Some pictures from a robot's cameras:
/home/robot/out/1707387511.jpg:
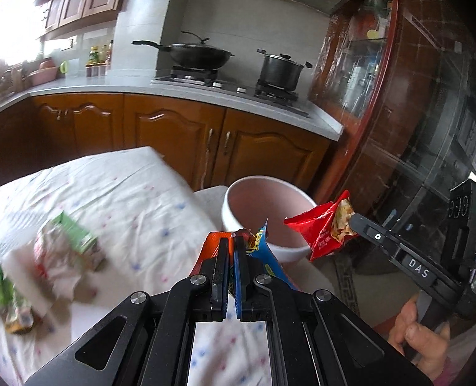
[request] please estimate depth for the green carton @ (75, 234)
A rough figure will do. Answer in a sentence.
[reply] Its depth is about 175 mm.
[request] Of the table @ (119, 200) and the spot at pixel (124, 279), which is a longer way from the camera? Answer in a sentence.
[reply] The farther one is the table @ (119, 200).
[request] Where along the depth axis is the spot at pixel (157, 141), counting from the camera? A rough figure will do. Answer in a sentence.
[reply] Its depth is about 772 mm.
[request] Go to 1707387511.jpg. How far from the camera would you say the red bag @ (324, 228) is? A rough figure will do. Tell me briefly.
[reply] Looks like 181 mm.
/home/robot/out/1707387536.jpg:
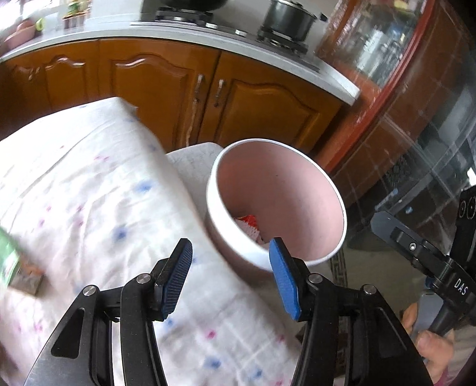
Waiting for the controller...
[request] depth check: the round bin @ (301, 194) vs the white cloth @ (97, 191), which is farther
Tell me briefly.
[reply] The round bin, I'd say.
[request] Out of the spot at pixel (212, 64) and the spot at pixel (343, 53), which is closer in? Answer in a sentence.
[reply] The spot at pixel (212, 64) sits closer.
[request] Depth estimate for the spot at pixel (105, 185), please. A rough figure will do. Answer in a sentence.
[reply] That's 182 mm.
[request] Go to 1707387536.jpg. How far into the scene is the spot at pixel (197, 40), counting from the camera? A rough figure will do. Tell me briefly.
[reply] Approximately 424 mm.
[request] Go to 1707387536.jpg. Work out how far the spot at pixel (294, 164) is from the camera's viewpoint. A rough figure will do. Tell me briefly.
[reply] Looks like 319 mm.
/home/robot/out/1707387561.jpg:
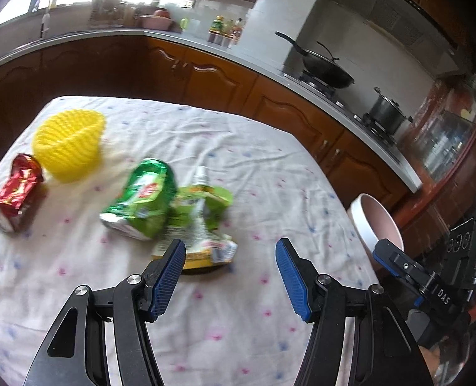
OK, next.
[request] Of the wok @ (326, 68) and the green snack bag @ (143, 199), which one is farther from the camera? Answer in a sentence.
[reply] The more distant is the wok.
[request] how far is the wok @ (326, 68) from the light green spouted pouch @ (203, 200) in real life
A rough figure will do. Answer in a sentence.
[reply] That's roughly 969 mm.
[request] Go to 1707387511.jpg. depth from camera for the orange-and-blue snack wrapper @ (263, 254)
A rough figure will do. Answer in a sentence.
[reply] That's 114 mm.
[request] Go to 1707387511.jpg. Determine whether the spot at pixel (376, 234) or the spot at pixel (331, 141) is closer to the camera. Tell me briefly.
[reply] The spot at pixel (376, 234), it seems.
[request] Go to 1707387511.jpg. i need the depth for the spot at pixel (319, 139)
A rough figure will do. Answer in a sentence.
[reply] Its depth is about 724 mm.
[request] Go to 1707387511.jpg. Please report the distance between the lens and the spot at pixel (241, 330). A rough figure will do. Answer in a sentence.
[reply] That's 188 mm.
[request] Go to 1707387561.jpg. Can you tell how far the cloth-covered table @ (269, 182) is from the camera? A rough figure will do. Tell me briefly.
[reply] About 331 mm.
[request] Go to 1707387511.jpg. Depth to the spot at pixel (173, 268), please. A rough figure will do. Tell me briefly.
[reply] About 234 mm from the camera.
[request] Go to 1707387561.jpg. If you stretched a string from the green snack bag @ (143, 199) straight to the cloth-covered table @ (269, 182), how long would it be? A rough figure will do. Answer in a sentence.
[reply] I'd say 222 mm.
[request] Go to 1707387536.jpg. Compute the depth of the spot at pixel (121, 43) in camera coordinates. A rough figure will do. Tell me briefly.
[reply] About 404 mm.
